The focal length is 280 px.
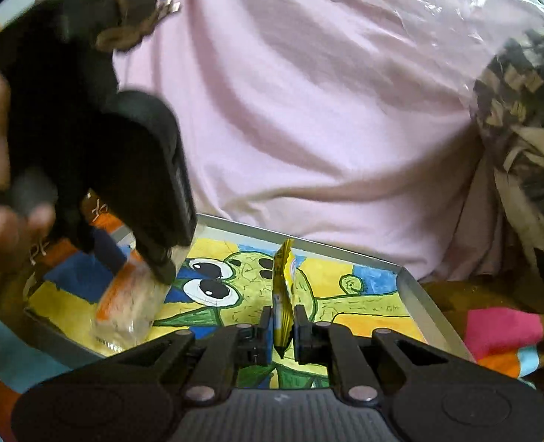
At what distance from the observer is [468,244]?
0.36 m

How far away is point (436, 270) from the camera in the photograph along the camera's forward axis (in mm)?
353

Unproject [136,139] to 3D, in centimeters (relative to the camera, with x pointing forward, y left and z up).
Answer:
(9.2, 5.0, 3.1)

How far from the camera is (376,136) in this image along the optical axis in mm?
365

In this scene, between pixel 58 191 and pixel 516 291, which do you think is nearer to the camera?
pixel 58 191

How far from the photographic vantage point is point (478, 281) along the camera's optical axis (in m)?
0.32

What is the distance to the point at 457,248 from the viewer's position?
0.37 m

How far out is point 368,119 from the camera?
1.219ft

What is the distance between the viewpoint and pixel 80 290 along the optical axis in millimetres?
175

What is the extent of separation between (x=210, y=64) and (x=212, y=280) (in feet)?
0.98

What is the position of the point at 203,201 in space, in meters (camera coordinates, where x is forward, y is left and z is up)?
(0.347, 0.088, 0.026)

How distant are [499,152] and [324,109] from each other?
0.25 m

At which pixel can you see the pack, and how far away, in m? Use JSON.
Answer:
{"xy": [130, 304], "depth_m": 0.166}

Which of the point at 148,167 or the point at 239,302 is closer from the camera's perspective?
the point at 148,167

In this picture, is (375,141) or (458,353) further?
(375,141)

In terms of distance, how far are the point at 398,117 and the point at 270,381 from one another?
0.40 metres

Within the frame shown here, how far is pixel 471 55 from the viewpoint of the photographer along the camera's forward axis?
326mm

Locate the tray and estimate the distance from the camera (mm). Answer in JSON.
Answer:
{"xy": [422, 300], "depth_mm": 287}

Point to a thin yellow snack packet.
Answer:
(286,282)

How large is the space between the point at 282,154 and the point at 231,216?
0.10 m
